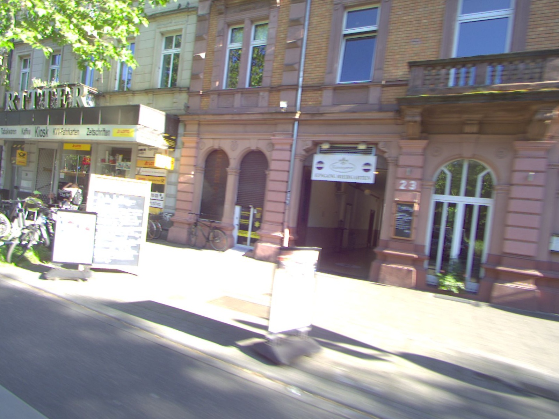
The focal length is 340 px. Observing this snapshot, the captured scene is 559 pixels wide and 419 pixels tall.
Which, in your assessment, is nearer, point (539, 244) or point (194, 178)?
point (539, 244)

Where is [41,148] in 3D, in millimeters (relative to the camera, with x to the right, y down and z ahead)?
(-11400, -2804, 16152)

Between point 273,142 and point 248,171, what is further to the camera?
point 248,171

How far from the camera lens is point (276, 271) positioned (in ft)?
29.2

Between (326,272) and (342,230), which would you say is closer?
(326,272)

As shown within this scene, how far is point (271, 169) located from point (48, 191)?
12.8 metres

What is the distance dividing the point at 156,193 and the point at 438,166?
9.57 metres

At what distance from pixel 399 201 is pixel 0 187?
19477 millimetres

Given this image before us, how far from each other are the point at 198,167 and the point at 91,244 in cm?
632

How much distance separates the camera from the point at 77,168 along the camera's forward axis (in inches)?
642

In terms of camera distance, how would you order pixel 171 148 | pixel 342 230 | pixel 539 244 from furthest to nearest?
pixel 342 230 → pixel 171 148 → pixel 539 244

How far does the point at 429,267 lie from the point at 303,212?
162 inches

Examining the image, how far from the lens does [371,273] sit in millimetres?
9276

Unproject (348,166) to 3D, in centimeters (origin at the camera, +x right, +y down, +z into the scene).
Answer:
(199, -122, 1016)

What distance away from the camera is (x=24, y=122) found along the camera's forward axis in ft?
44.4

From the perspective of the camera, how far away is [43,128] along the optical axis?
13.0 m

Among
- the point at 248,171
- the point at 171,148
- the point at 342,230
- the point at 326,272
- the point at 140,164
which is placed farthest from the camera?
the point at 342,230

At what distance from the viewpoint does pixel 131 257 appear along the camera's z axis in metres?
6.70

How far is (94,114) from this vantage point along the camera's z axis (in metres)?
11.7

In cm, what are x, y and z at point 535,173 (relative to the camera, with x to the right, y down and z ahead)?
(570, -77, 793)

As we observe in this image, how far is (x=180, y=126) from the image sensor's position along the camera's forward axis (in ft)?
40.9

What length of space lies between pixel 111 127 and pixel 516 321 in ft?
39.6

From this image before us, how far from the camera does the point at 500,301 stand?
7.93 metres
